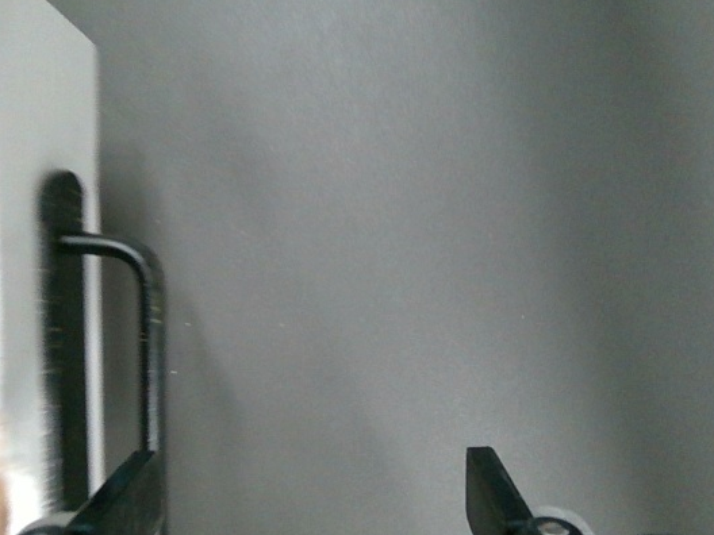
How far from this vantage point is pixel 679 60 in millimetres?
332

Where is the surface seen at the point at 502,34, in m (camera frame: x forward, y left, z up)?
(0.323, -0.088, 0.142)

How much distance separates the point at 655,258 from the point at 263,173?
258 millimetres

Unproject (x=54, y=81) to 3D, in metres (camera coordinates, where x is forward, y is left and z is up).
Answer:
(0.174, 0.101, 0.062)

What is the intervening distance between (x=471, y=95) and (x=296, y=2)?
118 mm

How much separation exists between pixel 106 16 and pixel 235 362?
0.719ft

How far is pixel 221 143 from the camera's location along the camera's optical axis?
31.7 centimetres

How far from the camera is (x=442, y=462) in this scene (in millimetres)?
346

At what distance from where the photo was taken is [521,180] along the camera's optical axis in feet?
1.09

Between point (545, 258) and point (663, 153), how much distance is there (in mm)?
100

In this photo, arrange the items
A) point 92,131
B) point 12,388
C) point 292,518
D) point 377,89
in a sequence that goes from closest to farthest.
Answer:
point 12,388
point 92,131
point 377,89
point 292,518

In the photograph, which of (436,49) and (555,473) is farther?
(555,473)

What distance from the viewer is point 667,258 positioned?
344 mm

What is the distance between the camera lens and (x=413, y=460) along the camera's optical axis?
34.5 centimetres

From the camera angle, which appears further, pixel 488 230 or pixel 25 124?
pixel 488 230

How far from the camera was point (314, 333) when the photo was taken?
0.33 meters

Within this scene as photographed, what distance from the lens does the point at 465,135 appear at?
12.90 inches
